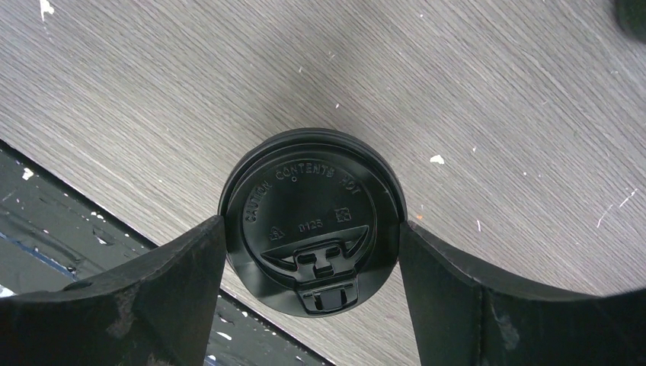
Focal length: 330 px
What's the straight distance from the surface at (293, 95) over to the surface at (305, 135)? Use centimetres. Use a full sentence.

distance from the surface at (293, 95) to the surface at (305, 135) is roughly 9.8 cm

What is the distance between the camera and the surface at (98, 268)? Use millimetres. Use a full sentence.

In camera coordinates, the surface at (98, 268) has a depth of 264 mm.

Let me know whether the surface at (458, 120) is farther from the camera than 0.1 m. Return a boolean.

True

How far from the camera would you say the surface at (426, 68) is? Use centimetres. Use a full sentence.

From the viewpoint of this photo, the surface at (426, 68) is 22.2 cm away.

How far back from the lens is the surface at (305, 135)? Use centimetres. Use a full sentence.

The camera is separated from the surface at (305, 135) by 13.9 cm.

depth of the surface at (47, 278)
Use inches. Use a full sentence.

Seen from the camera, the surface at (47, 278) lies at a depth of 10.4 in.

